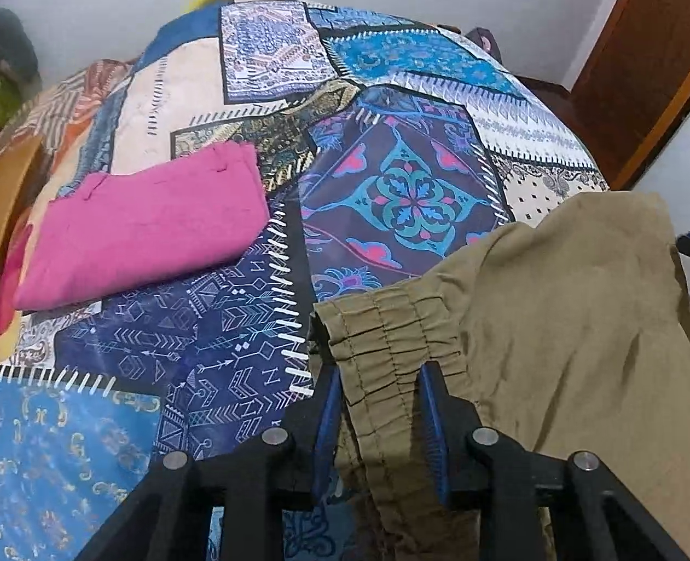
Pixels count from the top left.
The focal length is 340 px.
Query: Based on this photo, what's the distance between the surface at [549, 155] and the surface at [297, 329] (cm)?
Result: 38.1
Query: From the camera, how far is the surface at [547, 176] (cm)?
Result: 33.8
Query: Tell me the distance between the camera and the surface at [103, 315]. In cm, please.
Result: 17.8
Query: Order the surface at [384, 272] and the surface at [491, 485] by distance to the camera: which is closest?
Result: surface at [491, 485]
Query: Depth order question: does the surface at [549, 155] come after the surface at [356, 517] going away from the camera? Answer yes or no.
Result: yes
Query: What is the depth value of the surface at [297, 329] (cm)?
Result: 18.1
